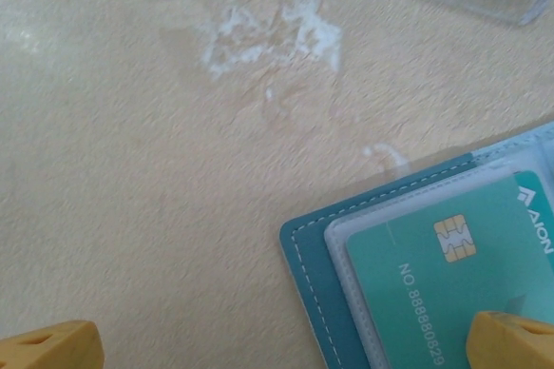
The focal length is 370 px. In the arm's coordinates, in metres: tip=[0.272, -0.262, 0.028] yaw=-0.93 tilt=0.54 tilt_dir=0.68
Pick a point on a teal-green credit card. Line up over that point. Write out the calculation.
Teal-green credit card: at (424, 295)
Spot straight below the gripper: (281, 320)
Error right in the picture ≈ 0.037 m
Error up in the picture ≈ 0.009 m
Picture right, in the arm's axes = (cos(yaw), sin(yaw)) = (cos(-0.93), sin(-0.93)) = (0.598, -0.802)
Picture up, in the arm's axes = (-sin(yaw), cos(yaw)) = (0.802, 0.598)
Move = error right · picture right + error up · picture up = 0.037 · (0.598, -0.802) + 0.009 · (0.802, 0.598) = (0.029, -0.024) m
Goal = tip + move = (0.272, -0.262) + (0.029, -0.024) = (0.301, -0.286) m
Length of the move = √(0.029² + (-0.024)²) = 0.038 m
Already lined up (within 0.02 m)? 0.038 ≥ 0.02, so no
